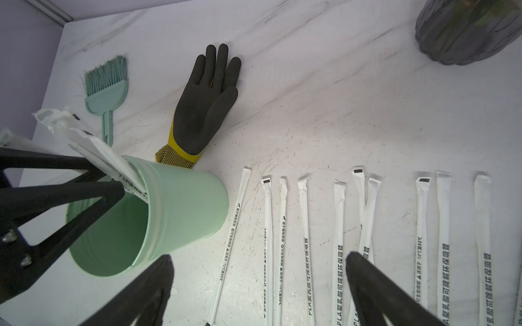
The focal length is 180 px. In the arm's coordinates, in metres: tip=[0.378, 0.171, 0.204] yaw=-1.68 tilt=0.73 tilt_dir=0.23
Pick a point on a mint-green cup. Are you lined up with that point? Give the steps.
Mint-green cup: at (183, 208)
Going straight down, the gripper lands at: (294, 224)
Offset right in the picture ≈ -0.105 m
Offset up in the picture ≈ 0.023 m
Picture right, in the arm's axes = (cos(yaw), sin(yaw)) = (cos(-1.68), sin(-1.68)) = (-0.109, -0.994)
Picture up, in the arm's axes = (-sin(yaw), cos(yaw)) = (0.994, -0.109)
Move = offset right × picture right + offset up × picture up = -0.105 × (-0.109, -0.994) + 0.023 × (0.994, -0.109) = (0.034, 0.102) m
Target = tip + move = (0.378, 0.171) + (0.034, 0.102) = (0.412, 0.273) m
Distance to move = √(0.034² + 0.102²) = 0.108 m
Lined up (within 0.02 m)? 0.108 ≥ 0.02, so no
